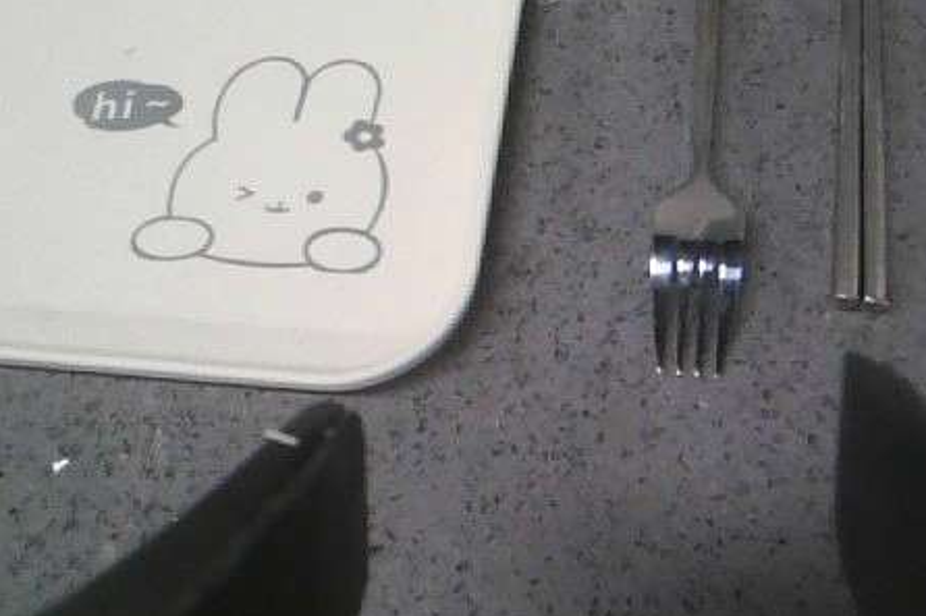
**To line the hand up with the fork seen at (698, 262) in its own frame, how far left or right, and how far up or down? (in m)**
You'd move 0.025 m right and 0.042 m down.

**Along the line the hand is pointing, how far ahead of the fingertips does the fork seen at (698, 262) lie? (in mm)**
The fork seen at (698, 262) is 147 mm ahead.

